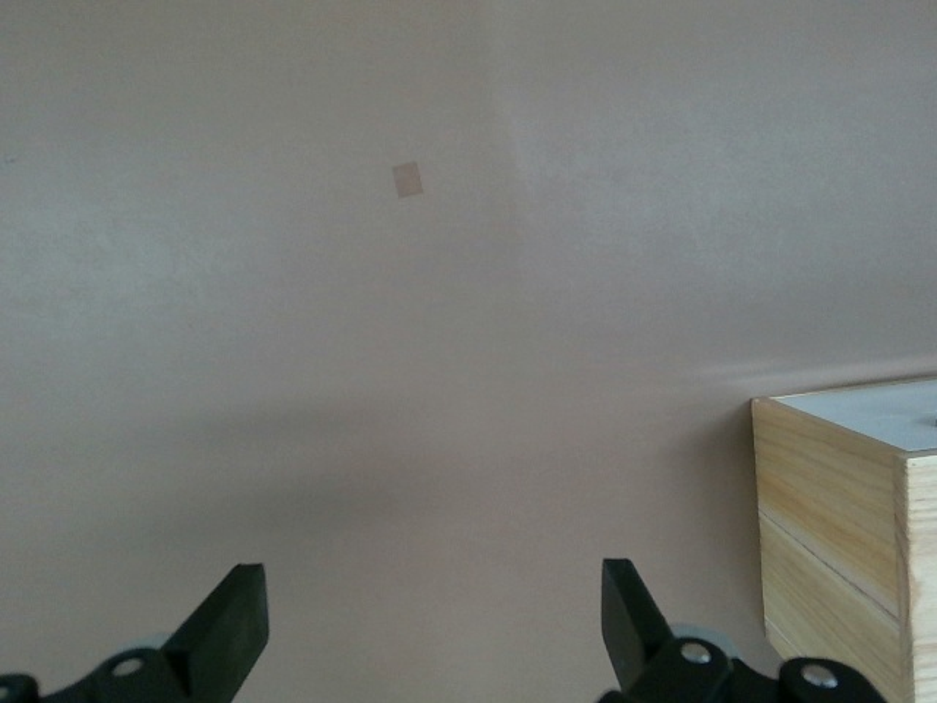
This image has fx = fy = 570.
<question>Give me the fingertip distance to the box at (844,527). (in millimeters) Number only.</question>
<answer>382</answer>
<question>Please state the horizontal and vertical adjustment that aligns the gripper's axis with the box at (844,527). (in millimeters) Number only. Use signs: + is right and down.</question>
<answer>(282, 84)</answer>
